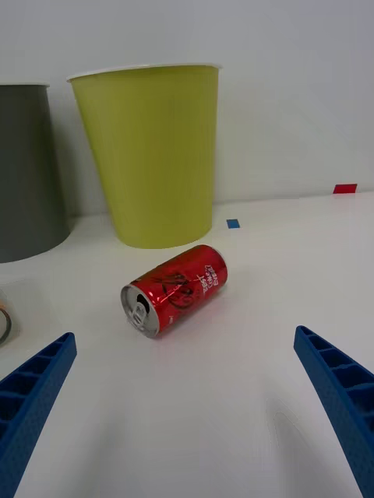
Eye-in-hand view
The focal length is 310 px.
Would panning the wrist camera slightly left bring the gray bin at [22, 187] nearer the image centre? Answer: yes
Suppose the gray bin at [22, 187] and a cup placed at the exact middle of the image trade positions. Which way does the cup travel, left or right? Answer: left
